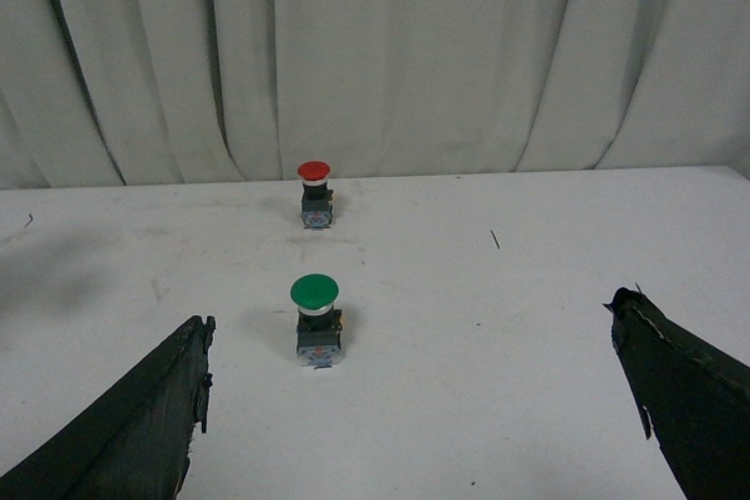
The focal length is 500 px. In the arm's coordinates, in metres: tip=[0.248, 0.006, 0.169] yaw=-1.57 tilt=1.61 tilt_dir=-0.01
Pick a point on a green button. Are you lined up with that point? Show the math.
Green button: at (317, 321)
Going straight down, the gripper lands: below the picture
Offset right in the picture ≈ -0.041 m
Offset up in the picture ≈ 0.229 m
Picture right, in the arm's axes = (cos(yaw), sin(yaw)) = (cos(-1.57), sin(-1.57)) = (0.001, -1.000)
Picture up, in the arm's axes = (-sin(yaw), cos(yaw)) = (1.000, 0.001)
Move = offset right × picture right + offset up × picture up = -0.041 × (0.001, -1.000) + 0.229 × (1.000, 0.001) = (0.229, 0.041) m
Goal = tip + move = (0.248, 0.006) + (0.229, 0.041) = (0.477, 0.047) m
Distance to move = √(0.229² + 0.041²) = 0.233 m
Lined up (within 0.02 m)? 0.233 ≥ 0.02, so no
